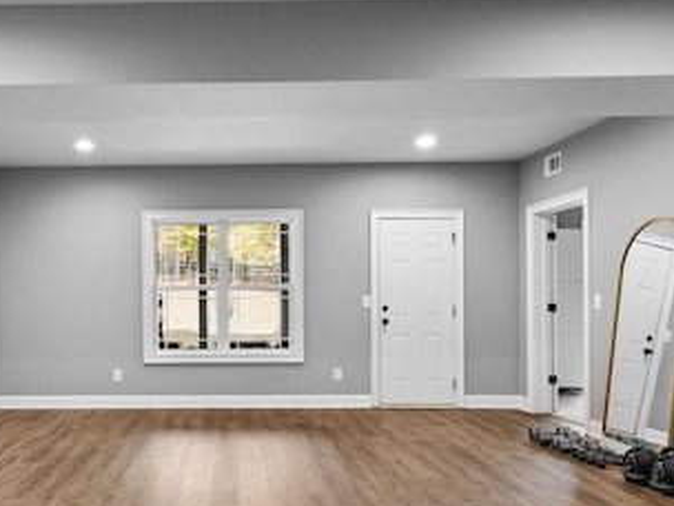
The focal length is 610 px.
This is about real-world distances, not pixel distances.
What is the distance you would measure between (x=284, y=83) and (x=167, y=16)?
683 mm

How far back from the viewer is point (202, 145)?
549 centimetres

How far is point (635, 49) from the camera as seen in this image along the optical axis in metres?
3.45

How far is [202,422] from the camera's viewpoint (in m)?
5.53

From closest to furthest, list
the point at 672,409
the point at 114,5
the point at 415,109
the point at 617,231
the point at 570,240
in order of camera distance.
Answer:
1. the point at 114,5
2. the point at 415,109
3. the point at 672,409
4. the point at 617,231
5. the point at 570,240

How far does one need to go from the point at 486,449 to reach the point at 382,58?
10.5 ft

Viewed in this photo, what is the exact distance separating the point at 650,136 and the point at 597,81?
182cm

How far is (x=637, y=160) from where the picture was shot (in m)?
5.18

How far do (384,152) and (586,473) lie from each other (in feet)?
10.9

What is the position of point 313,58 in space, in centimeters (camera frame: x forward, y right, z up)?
(320, -15, 97)

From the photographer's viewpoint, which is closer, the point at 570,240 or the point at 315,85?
the point at 315,85

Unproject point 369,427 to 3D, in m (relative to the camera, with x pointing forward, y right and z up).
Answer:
(5.68, 0.25, -1.62)

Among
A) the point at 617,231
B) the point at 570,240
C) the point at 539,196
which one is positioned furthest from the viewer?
the point at 570,240

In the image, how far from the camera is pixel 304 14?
3206mm

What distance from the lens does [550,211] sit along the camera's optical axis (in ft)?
21.4

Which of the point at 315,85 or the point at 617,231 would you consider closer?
the point at 315,85

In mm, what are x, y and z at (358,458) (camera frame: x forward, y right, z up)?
(4531, 125, -1531)

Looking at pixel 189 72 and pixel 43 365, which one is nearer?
pixel 189 72

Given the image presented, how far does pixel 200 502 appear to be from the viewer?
3.34 metres

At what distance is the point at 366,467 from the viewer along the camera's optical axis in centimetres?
430

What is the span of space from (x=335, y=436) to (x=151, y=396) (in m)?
2.16

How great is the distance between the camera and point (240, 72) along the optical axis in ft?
10.2

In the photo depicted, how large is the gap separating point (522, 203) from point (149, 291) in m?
4.04
